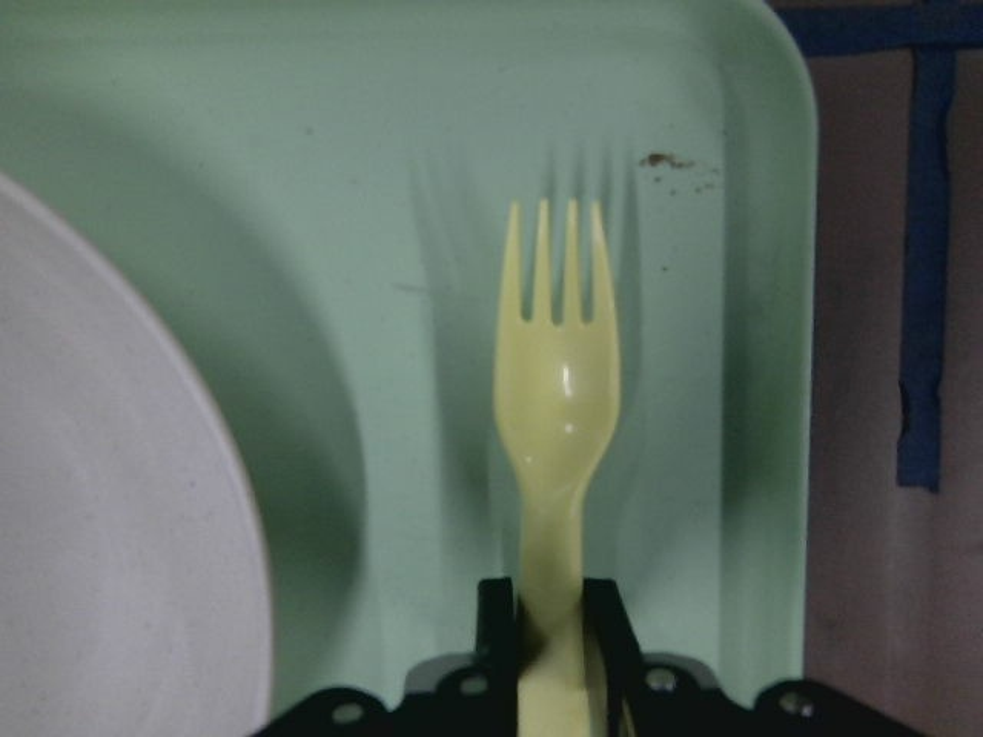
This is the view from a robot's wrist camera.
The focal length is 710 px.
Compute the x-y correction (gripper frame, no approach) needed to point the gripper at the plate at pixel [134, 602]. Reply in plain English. Slide 92 millimetres left and 7 millimetres up.
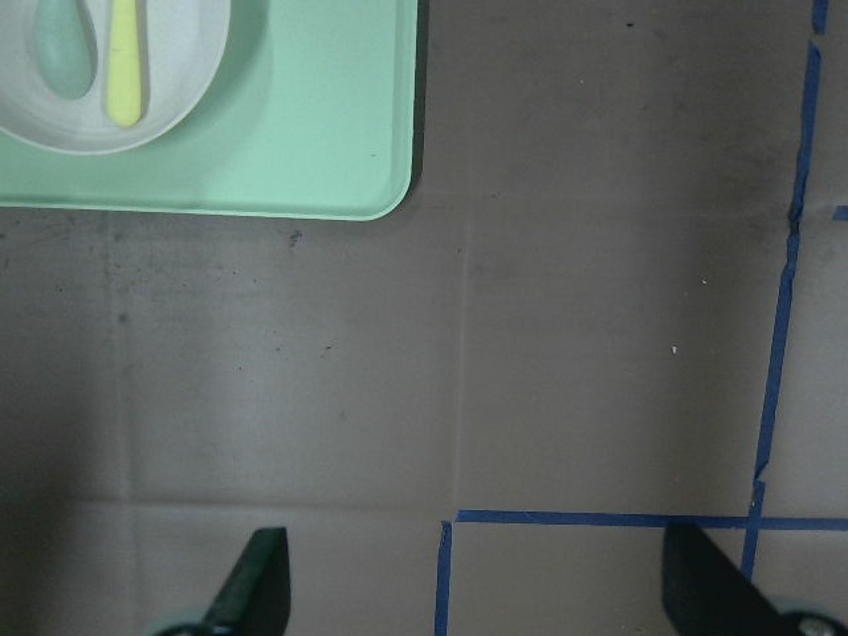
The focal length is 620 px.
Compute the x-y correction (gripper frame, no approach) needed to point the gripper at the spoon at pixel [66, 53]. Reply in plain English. Slide 255 millimetres left and 209 millimetres up.
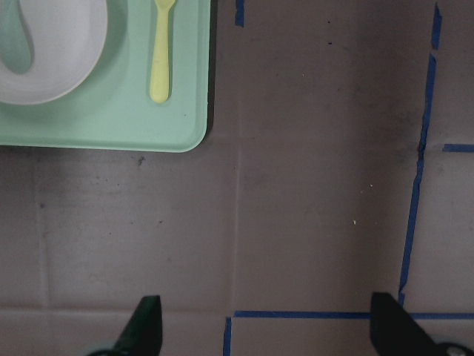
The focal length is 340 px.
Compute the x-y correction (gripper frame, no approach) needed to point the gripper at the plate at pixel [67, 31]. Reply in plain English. Slide 211 millimetres left and 202 millimetres up.
